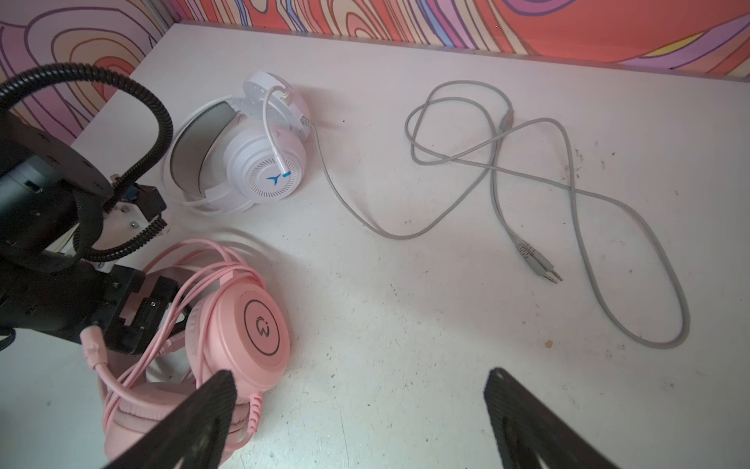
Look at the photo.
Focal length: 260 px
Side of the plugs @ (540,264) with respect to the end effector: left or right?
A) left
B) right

B

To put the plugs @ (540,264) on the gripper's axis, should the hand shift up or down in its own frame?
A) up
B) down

B

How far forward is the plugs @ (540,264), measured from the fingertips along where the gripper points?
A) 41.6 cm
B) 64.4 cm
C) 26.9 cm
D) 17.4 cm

D

